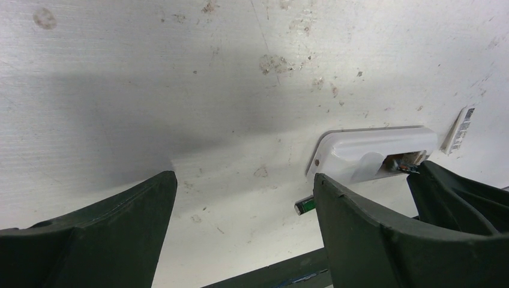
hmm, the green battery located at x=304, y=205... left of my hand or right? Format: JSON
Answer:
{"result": "right"}
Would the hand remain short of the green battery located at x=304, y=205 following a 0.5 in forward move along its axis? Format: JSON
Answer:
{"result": true}
